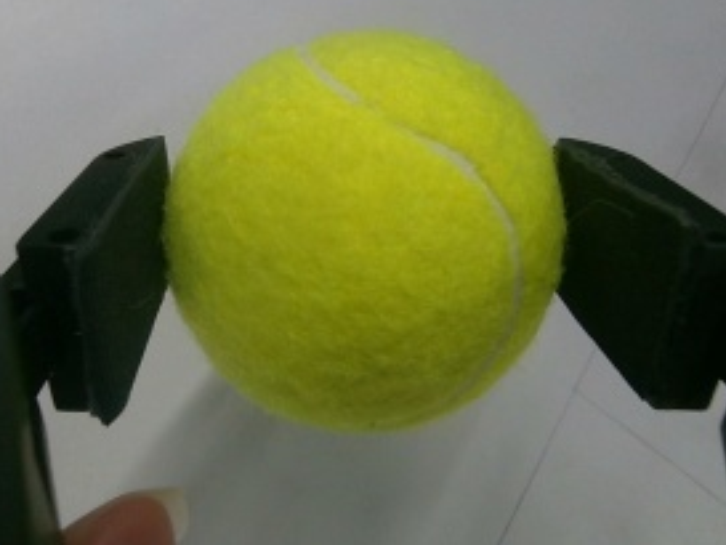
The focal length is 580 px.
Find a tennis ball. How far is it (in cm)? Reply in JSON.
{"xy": [363, 229], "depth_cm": 8.1}
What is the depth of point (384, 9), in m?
0.248
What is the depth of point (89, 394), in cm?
8.0
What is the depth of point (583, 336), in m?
0.185
